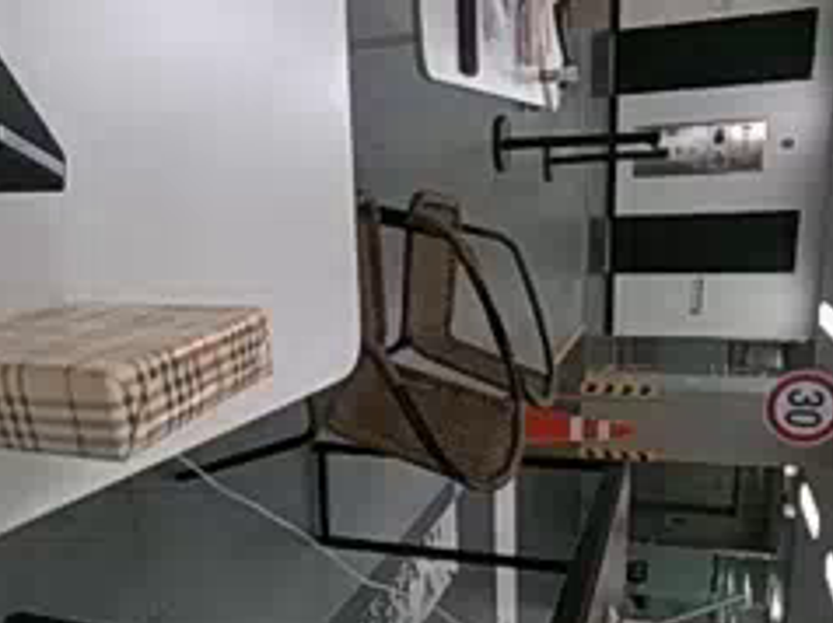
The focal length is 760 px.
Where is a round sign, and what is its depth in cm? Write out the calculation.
Location: (810, 407)
Edges: (808, 372), (808, 446)
Size in the image = 446 - 372 = 74 px
True size: about 43.6 cm
Distance = focal length * true size / size in the image = 760 * 43.6 / 74 = 447.8 cm
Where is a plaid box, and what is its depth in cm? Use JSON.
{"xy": [75, 379], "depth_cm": 23.0}
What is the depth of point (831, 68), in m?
8.476
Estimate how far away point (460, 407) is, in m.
1.691
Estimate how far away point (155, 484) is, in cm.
167.2
